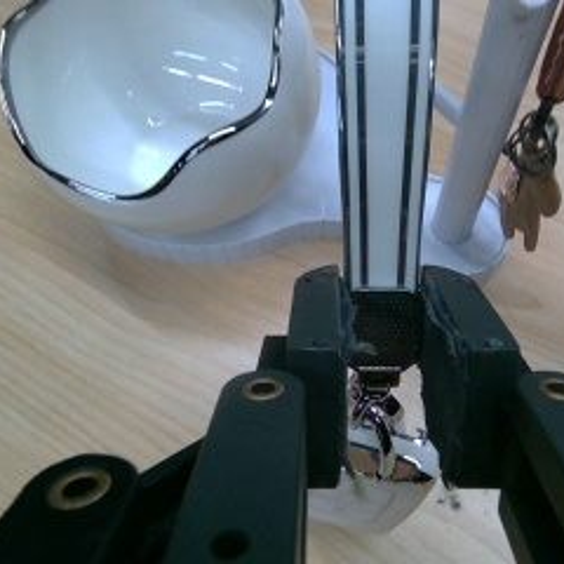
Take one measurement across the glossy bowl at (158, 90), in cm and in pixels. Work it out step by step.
Actual span ≈ 12.6 cm
Edge pixels: (8, 117), (313, 117)
Span in pixels = 313 − 8 = 305 px
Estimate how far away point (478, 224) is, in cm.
24.8
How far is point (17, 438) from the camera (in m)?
0.217
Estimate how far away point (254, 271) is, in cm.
25.5
